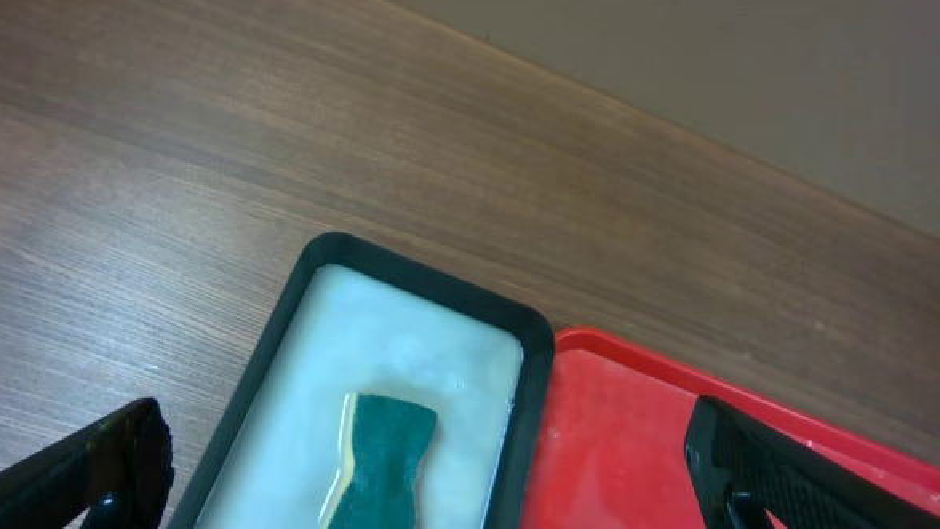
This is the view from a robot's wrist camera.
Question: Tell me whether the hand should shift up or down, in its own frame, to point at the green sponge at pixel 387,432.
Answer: down

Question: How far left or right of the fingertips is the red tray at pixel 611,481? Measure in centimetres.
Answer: right: 13.0 cm

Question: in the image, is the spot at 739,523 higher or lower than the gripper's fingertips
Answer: lower

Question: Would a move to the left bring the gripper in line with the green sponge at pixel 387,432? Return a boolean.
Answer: true

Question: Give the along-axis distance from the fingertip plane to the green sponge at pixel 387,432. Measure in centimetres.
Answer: 16.8 cm

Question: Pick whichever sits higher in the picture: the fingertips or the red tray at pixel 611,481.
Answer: the fingertips

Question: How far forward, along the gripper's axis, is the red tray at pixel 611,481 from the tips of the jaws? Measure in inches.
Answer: 7.3 in

